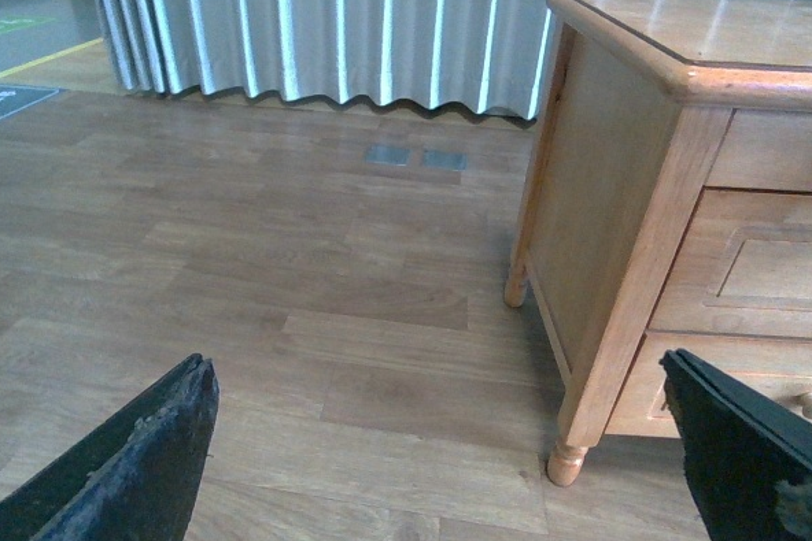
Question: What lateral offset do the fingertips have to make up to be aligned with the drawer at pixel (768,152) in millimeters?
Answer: 277 millimeters to the right

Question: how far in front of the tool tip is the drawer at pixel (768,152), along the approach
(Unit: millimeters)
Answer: 309 millimeters

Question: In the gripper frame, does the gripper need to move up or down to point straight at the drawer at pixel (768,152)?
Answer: down

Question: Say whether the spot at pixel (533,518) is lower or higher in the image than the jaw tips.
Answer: lower

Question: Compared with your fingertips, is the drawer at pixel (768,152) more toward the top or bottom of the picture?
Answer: top

